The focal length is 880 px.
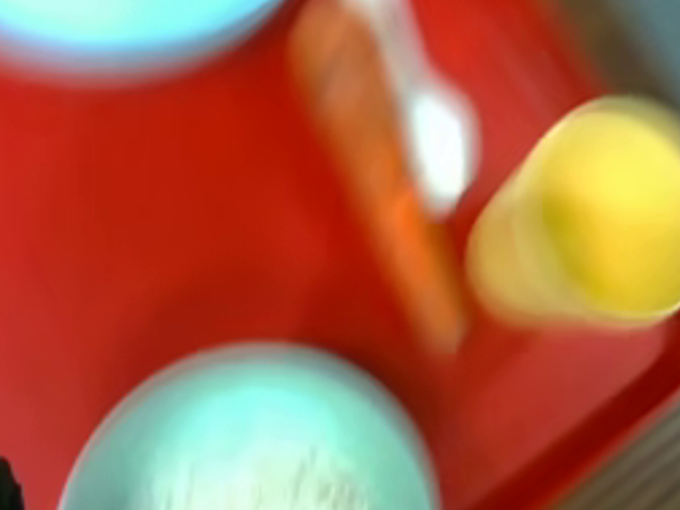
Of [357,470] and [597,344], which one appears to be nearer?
[357,470]

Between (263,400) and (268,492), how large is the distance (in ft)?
0.11

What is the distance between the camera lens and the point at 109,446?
0.30 m

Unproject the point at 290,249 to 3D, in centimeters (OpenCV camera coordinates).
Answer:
(-1.9, -0.3, 35.3)

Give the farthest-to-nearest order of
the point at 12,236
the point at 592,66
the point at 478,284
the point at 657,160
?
the point at 592,66 > the point at 478,284 > the point at 12,236 > the point at 657,160

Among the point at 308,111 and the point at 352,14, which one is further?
the point at 308,111

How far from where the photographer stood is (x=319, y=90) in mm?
341

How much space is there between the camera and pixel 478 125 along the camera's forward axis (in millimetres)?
379

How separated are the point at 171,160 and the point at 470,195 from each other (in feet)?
0.41

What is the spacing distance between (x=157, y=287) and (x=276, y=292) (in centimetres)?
4.4

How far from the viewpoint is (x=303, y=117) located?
0.36 m

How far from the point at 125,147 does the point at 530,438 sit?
198mm

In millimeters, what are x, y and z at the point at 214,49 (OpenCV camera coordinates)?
(-50, -84, 362)

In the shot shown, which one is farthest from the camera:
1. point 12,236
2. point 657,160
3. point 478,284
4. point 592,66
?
point 592,66

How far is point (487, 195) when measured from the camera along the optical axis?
0.37 metres

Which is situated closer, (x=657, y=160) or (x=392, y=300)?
(x=657, y=160)

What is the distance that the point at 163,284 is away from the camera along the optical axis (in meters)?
0.34

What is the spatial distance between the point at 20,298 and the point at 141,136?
0.07 metres

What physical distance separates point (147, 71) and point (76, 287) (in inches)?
3.48

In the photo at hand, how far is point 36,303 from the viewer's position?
332mm

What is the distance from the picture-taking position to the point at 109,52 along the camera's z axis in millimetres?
344

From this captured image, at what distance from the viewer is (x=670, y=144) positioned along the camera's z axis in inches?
11.94

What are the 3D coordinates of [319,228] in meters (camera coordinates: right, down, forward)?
(-0.007, -0.011, 0.357)
